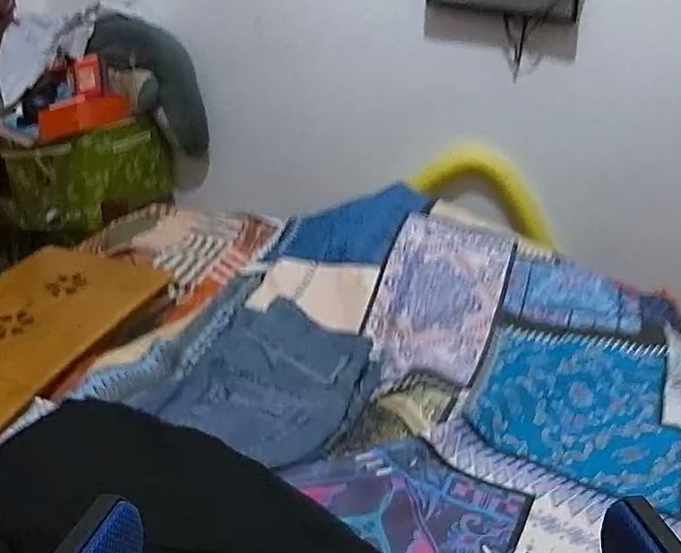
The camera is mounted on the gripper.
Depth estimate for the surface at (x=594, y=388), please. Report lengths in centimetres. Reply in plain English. Relative to the camera, the surface at (x=594, y=388) sits at a depth of 54.0 centimetres.
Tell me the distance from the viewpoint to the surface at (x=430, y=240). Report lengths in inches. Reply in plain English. The surface at (x=430, y=240) lies at roughly 30.9 inches from the camera.
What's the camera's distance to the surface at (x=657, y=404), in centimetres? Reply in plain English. The surface at (x=657, y=404) lies at roughly 50.5 centimetres from the camera.
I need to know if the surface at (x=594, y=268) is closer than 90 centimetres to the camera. No.
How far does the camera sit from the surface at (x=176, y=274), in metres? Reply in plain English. The surface at (x=176, y=274) sits 1.002 metres from the camera.
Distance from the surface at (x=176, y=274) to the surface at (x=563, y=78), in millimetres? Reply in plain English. A string stretched from the surface at (x=563, y=78) to the surface at (x=176, y=274) would measure 1085 millimetres.
